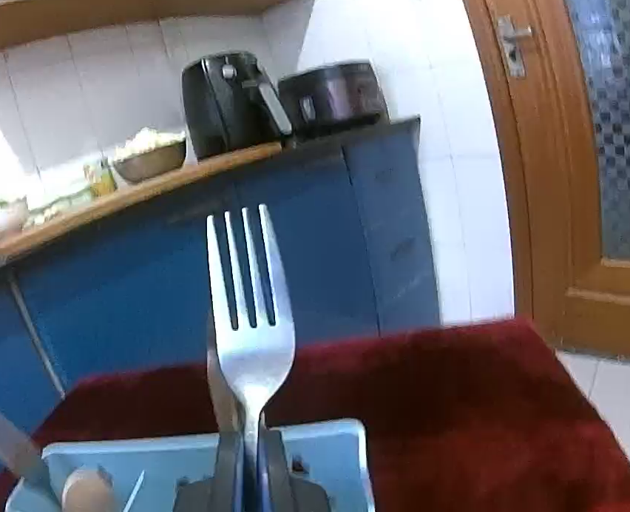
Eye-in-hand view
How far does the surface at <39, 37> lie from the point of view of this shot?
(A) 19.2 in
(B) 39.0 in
(B) 39.0 in
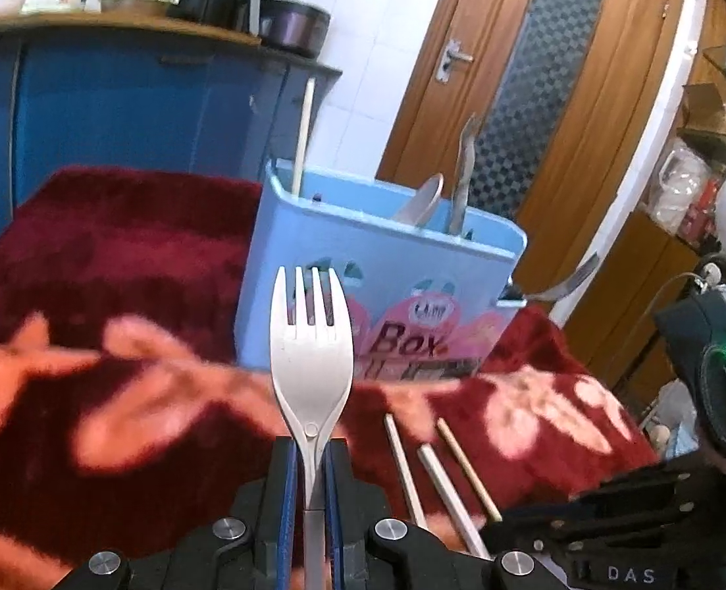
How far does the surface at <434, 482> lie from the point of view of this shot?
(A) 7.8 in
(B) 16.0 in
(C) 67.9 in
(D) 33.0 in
(A) 7.8 in
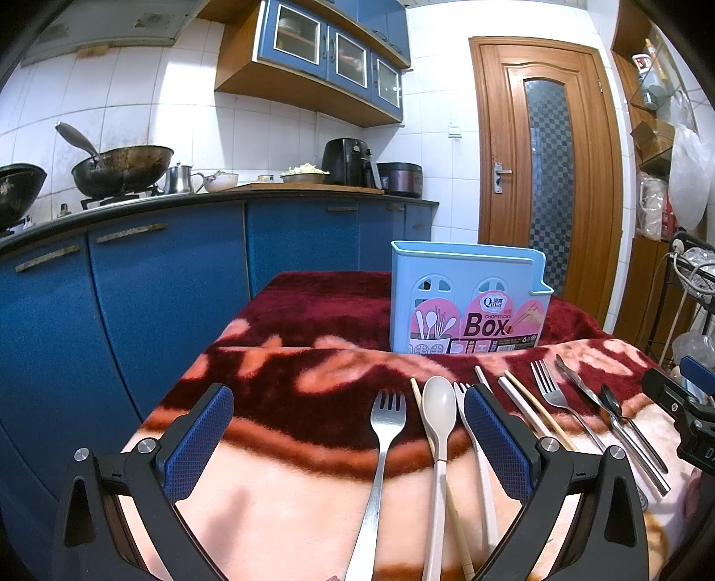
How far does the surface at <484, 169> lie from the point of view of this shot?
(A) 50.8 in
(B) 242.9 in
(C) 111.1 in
(A) 50.8 in
